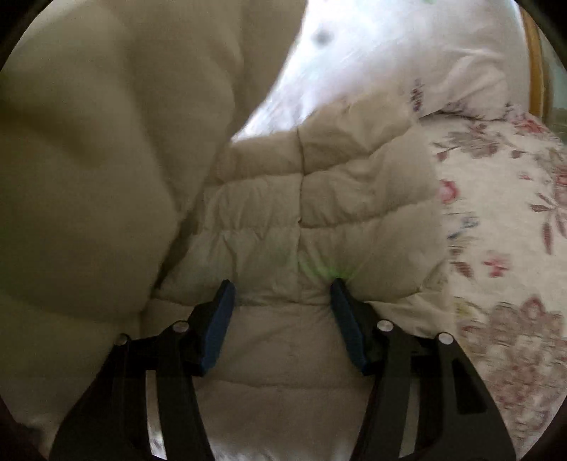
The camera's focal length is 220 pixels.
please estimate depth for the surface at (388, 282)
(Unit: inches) 3.4 inches
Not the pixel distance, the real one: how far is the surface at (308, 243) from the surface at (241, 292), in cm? 4.5 centimeters
